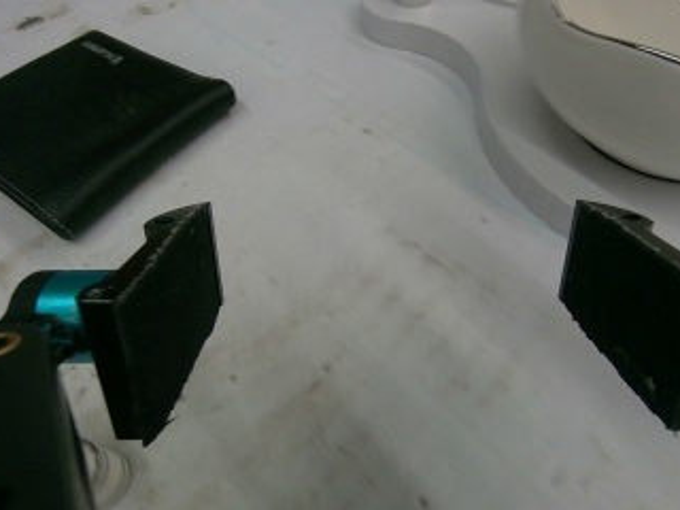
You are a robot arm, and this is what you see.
Relative to the camera, point (542, 451) sits at a depth of 5.1 inches.
Between point (542, 451) and point (196, 279), the distance is 4.2 inches.
Looking through the camera, point (122, 372) is about 2.9 inches away.
Measured from the camera, point (549, 406) is 5.4 inches away.
The actual distance between point (122, 372) and point (549, 406) is close to 4.7 inches.
